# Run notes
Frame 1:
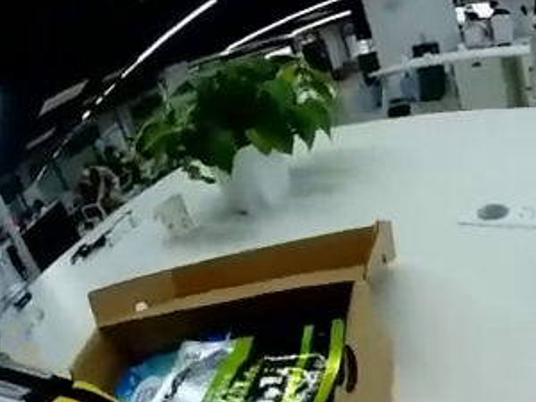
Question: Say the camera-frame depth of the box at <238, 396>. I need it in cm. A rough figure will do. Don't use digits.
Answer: twenty-one centimetres

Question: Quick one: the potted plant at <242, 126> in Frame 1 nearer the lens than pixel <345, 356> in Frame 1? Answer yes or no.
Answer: no

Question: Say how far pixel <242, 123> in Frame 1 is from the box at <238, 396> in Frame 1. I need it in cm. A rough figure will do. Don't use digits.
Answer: fifty centimetres

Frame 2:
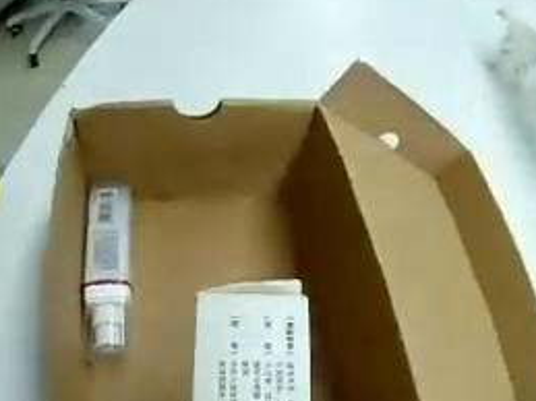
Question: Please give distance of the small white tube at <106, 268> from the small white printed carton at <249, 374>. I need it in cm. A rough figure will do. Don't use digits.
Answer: seventeen centimetres

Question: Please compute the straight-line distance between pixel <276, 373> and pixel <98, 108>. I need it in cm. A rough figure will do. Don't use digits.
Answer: twenty centimetres

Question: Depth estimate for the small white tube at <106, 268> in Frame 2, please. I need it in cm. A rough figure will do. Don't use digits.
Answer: twenty-four centimetres

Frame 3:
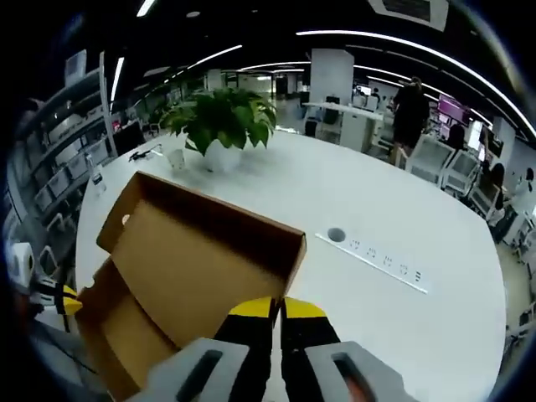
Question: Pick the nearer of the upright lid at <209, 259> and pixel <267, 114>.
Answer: the upright lid at <209, 259>

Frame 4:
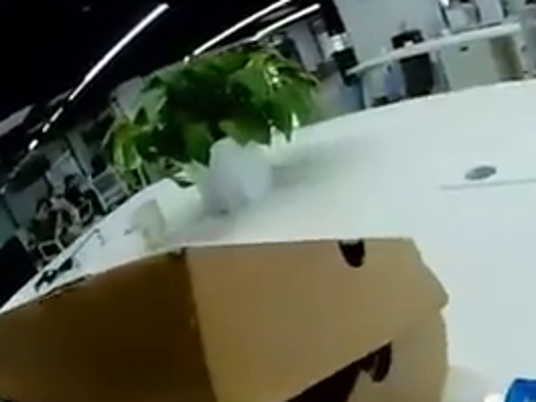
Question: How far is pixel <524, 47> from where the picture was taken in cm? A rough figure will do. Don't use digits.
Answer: two hundred fifty-four centimetres

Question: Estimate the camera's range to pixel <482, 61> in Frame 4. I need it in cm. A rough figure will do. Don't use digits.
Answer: two hundred seventy-one centimetres

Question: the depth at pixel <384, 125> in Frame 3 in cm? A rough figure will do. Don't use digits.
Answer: two hundred ten centimetres

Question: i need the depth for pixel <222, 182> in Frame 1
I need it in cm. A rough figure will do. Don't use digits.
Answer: seventy-four centimetres

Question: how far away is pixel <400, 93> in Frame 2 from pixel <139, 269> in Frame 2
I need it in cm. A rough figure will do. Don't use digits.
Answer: twenty-one centimetres

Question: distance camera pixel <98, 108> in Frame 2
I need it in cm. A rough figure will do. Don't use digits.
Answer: twenty-four centimetres

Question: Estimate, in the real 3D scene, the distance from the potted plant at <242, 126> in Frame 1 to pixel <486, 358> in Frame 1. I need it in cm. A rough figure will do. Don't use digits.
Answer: fifty-two centimetres

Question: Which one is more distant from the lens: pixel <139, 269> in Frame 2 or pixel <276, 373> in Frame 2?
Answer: pixel <139, 269> in Frame 2

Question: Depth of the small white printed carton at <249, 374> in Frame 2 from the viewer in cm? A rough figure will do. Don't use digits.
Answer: nine centimetres

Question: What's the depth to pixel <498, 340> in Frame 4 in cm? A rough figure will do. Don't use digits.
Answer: twenty-three centimetres

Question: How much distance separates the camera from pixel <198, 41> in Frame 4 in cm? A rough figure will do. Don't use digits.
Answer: five hundred ninety-two centimetres

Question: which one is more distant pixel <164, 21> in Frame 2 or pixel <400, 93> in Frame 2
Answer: pixel <164, 21> in Frame 2

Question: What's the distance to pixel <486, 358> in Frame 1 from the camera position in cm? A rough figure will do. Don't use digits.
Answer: twenty-two centimetres

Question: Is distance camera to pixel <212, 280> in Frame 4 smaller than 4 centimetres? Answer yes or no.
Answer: no

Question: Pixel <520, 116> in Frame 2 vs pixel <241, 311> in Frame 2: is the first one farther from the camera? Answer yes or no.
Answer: yes

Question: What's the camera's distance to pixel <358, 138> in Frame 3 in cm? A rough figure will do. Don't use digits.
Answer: two hundred fifty centimetres

